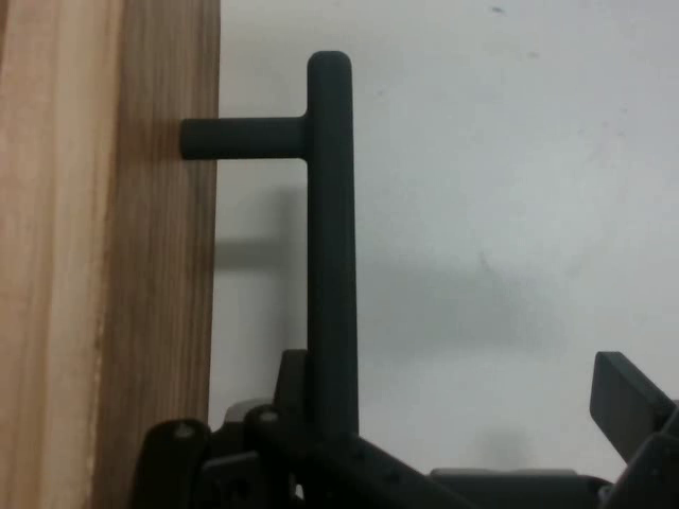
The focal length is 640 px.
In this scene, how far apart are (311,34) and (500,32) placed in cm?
8.5

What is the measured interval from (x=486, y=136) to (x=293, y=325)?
116 mm

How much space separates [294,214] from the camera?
0.897 ft

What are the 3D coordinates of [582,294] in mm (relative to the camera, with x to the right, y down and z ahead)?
(98, 16, 260)

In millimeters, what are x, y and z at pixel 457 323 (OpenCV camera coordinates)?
(48, 29, 260)

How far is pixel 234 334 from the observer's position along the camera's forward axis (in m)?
0.262

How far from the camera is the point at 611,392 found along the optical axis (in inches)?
6.43

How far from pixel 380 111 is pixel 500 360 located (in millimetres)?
118

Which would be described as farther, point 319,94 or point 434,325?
point 434,325

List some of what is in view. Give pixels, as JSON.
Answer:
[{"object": "black handle", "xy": [330, 232]}]

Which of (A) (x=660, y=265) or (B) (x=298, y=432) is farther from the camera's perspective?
(A) (x=660, y=265)

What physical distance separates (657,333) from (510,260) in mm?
63

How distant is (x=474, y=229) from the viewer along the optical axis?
0.882 feet

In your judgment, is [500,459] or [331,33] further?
[331,33]

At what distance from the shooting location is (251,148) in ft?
0.605

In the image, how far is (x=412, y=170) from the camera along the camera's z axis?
0.276 m

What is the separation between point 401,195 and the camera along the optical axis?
0.273 metres

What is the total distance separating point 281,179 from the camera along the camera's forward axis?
27.7 cm
